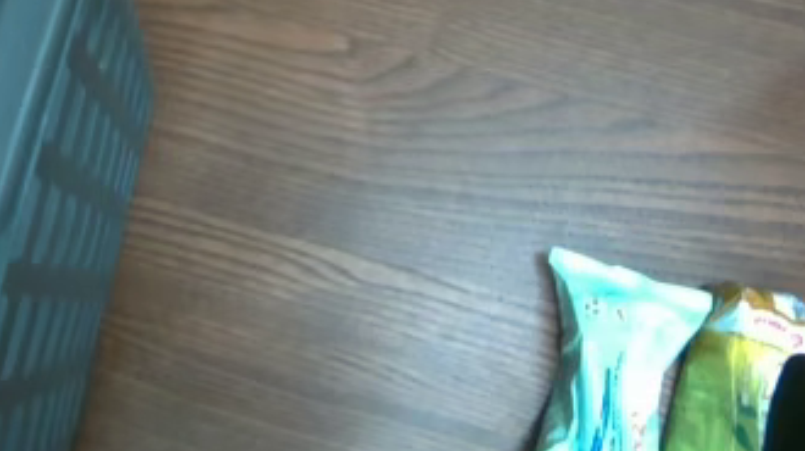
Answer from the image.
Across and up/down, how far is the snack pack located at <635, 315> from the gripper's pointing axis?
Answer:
Right 15.6 centimetres, down 20.3 centimetres
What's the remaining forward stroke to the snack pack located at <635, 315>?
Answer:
25.7 centimetres
